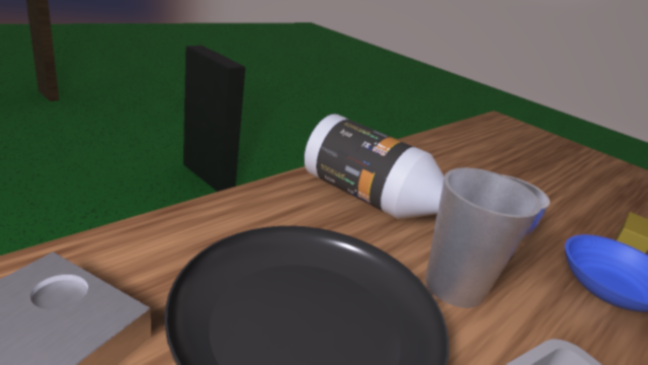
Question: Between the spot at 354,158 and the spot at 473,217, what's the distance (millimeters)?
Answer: about 149 mm

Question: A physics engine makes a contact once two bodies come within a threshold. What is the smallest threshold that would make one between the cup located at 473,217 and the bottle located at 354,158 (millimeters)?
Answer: about 27 mm

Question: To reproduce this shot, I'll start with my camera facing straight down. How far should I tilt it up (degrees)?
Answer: about 62 degrees

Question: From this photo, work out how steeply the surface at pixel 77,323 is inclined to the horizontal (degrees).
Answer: about 0 degrees

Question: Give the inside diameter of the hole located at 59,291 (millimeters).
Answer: about 29 mm

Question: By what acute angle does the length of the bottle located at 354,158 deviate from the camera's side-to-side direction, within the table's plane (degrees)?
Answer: about 38 degrees

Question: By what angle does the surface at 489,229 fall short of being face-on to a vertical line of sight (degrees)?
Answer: about 84 degrees

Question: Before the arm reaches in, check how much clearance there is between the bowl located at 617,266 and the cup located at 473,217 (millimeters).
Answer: about 72 mm

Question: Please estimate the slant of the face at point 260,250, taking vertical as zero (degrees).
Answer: about 63 degrees

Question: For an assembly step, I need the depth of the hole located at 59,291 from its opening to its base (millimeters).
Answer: about 4 mm

